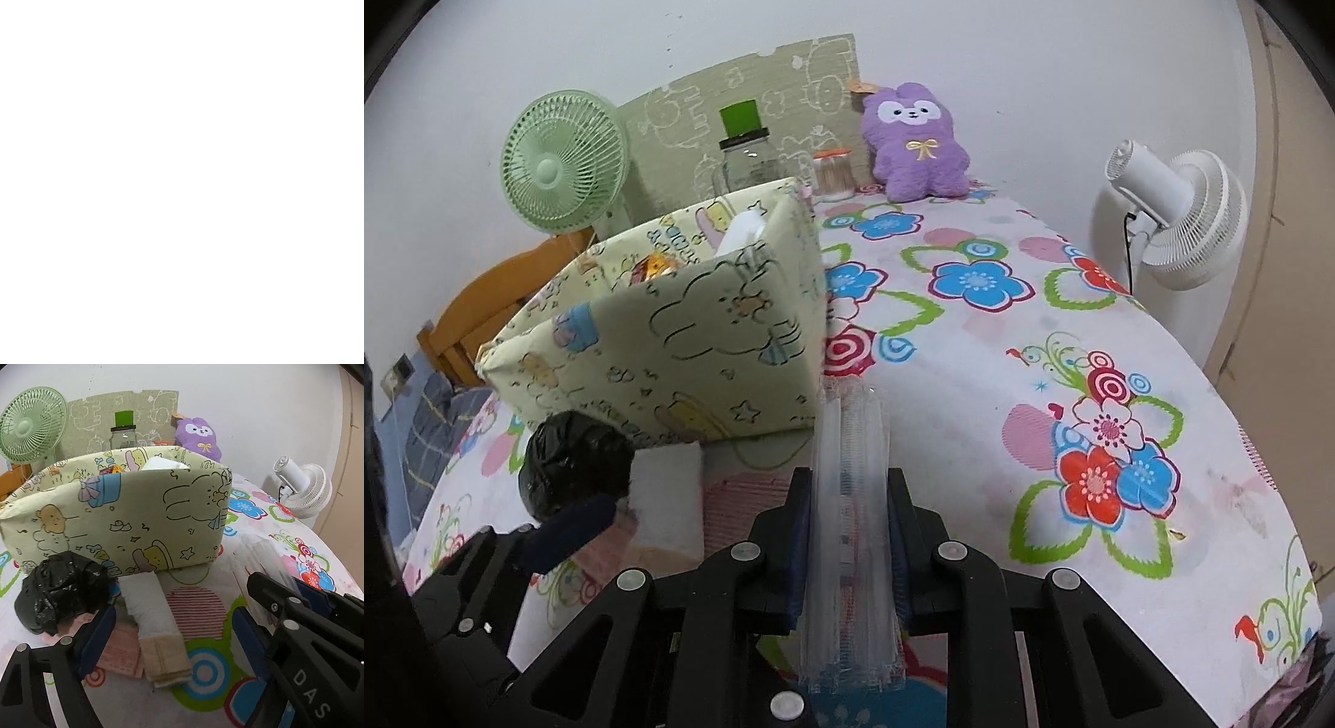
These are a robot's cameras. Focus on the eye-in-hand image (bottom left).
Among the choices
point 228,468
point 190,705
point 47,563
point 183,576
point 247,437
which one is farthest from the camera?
point 247,437

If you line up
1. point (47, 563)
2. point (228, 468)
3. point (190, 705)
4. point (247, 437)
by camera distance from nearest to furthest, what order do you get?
1. point (190, 705)
2. point (47, 563)
3. point (228, 468)
4. point (247, 437)

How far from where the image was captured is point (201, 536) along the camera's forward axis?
5.73 inches

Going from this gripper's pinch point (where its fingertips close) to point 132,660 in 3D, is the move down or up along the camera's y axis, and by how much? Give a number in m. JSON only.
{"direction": "down", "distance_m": 0.031}

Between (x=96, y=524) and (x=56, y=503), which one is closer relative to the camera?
(x=56, y=503)

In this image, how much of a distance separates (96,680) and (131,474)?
0.14 metres

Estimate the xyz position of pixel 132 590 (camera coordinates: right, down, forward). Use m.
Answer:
(-0.037, 0.033, 0.121)

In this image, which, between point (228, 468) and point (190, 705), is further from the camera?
point (228, 468)

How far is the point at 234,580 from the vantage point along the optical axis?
0.16 m

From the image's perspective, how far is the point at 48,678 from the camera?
7.1cm

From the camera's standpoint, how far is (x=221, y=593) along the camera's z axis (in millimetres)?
151

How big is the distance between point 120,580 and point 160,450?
0.624 ft

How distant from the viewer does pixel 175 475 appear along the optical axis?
4.14 inches

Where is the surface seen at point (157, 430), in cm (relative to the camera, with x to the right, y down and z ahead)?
(-7.9, -40.8, 50.6)

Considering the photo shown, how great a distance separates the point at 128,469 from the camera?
220 mm

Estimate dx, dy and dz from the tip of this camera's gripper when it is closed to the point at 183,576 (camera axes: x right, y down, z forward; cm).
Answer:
(0.8, -1.6, 3.7)

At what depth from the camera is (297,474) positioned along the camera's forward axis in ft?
1.78

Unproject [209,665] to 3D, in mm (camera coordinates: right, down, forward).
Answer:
(21, 84, 100)

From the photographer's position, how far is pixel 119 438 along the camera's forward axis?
37.8cm

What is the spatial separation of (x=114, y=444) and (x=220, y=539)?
416mm

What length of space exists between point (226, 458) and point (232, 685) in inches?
28.74

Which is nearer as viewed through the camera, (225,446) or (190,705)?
(190,705)

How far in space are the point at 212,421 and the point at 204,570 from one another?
617mm

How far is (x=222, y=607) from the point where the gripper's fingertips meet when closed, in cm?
4.5

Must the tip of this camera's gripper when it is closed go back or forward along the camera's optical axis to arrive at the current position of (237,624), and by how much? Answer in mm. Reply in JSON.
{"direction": "back", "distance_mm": 34}

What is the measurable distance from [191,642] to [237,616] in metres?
0.04

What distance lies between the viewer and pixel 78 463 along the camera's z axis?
7.50 inches
